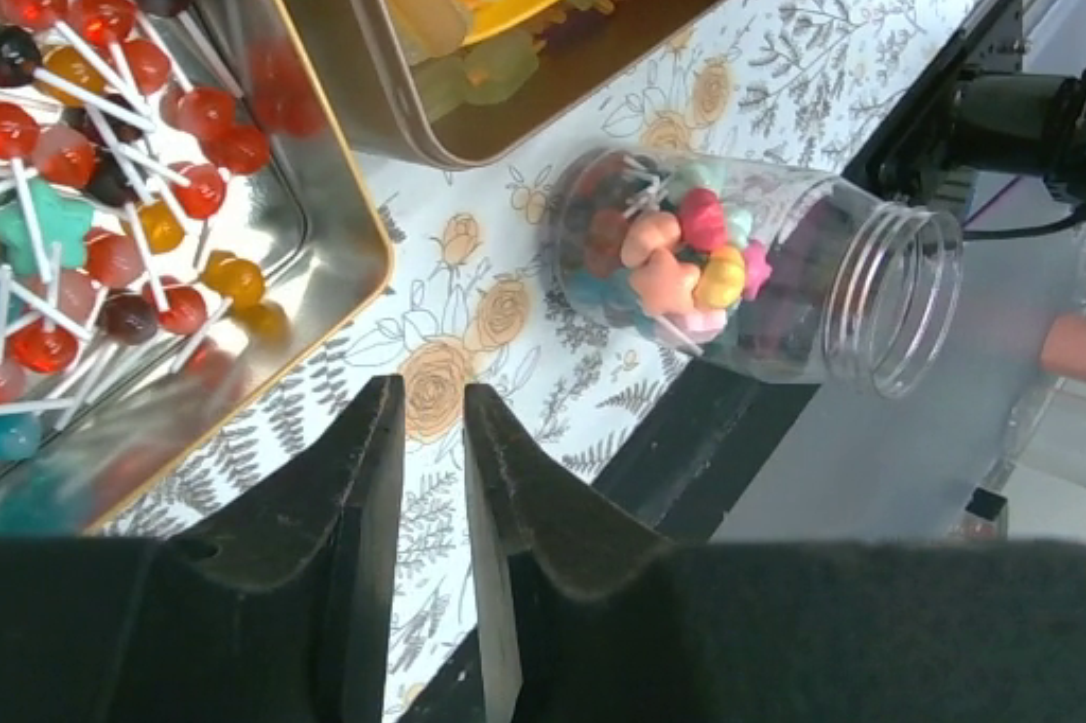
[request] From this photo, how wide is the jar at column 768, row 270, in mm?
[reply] Approximately 72 mm.
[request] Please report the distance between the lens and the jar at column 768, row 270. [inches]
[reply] 10.7 in, roughly.
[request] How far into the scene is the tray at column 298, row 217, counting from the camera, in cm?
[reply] About 25.3 cm from the camera.
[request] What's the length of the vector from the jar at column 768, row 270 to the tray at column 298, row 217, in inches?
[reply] Looks like 6.0 in.
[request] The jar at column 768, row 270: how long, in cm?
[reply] 13.8 cm, roughly.
